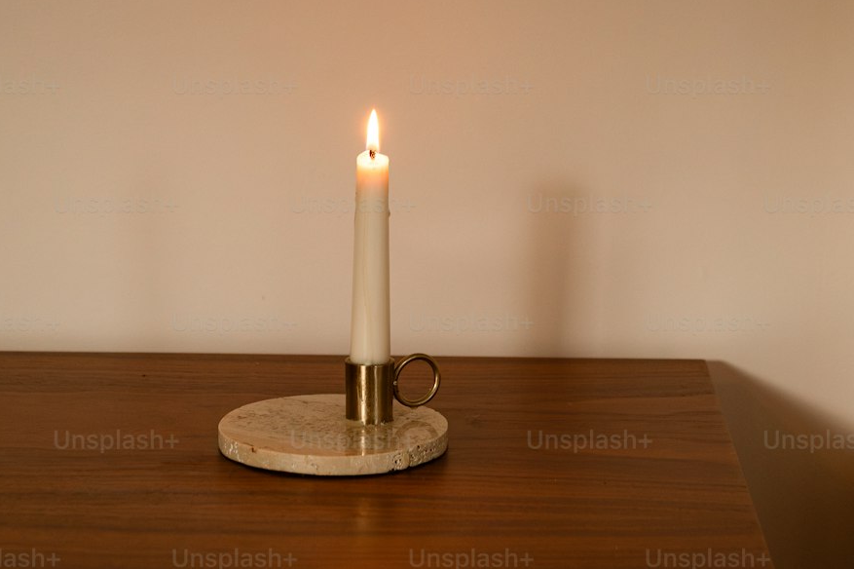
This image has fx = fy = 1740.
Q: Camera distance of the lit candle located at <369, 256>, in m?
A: 1.026
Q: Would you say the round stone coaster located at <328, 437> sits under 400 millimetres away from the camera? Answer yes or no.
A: no
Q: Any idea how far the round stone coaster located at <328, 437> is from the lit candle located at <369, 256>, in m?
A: 0.110
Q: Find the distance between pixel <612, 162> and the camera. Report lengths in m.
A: 1.293
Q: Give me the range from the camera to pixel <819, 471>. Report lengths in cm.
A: 129.3
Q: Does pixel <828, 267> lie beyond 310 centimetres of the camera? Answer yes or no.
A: no
